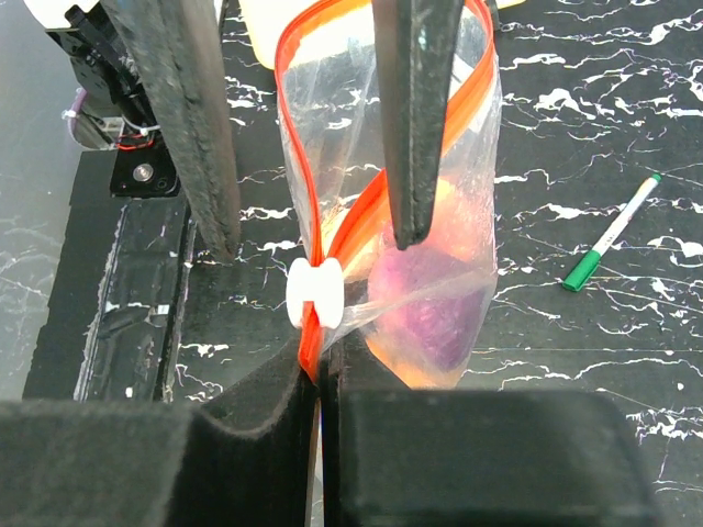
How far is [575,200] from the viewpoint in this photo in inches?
17.07

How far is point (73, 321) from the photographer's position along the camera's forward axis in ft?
1.402

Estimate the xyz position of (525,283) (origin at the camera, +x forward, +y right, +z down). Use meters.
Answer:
(0.409, 0.150, 0.018)

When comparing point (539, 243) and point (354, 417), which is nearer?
point (354, 417)

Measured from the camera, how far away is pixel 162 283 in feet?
1.432

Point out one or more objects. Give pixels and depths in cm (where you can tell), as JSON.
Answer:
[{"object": "green cap", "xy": [581, 271], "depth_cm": 40.1}, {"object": "red-orange zipper", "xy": [302, 158]}, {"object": "white slider", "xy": [313, 294], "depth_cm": 10.7}]

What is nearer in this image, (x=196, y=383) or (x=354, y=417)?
(x=354, y=417)

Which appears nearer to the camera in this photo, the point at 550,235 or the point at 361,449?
the point at 361,449

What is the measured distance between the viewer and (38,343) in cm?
42.3

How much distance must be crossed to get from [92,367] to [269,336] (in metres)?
0.158

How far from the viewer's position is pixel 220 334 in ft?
1.359

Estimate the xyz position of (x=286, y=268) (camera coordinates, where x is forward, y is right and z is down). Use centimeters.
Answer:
(43.1, -5.9, 0.5)

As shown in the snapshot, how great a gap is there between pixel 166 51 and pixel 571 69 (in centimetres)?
51.0

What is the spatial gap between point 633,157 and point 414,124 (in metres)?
0.442

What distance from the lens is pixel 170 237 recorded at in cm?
45.4

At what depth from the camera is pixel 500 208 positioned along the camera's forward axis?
437 mm

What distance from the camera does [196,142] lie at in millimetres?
85

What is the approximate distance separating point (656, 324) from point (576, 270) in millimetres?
76
